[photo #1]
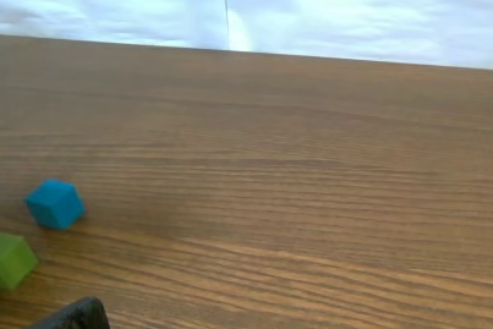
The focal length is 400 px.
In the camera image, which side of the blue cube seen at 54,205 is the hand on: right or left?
Right.
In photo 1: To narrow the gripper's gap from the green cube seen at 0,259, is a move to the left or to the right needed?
Left.
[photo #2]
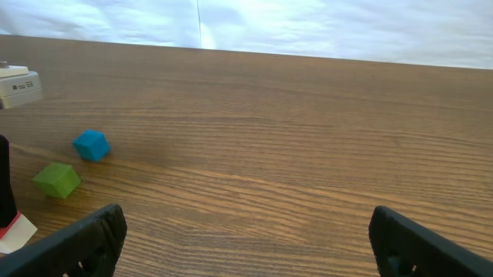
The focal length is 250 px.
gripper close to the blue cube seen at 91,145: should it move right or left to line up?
Left.
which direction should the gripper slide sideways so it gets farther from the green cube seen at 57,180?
Right.
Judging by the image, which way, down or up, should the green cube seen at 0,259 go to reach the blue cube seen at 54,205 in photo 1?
Up.
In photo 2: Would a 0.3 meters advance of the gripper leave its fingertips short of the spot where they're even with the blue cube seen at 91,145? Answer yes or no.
No.
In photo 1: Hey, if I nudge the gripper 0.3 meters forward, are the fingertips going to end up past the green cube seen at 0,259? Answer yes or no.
Yes.
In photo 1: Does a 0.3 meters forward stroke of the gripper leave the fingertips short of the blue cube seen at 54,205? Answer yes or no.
No.
